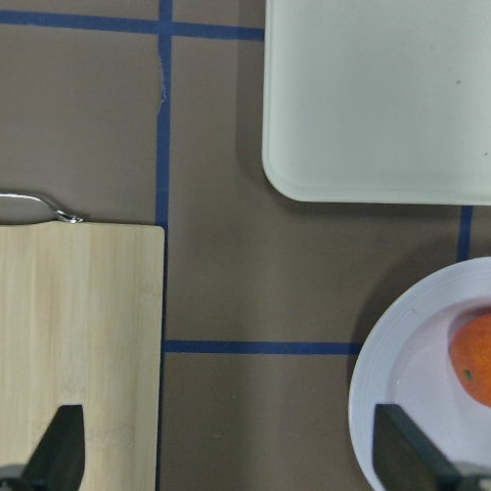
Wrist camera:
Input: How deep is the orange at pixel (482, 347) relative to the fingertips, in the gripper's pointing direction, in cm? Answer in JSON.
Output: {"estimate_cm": 20.2}
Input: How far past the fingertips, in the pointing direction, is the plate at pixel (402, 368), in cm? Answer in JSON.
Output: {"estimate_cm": 20.8}
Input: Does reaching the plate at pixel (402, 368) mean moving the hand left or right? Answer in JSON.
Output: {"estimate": "right"}
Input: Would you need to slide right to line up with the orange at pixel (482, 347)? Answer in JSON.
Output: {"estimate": true}
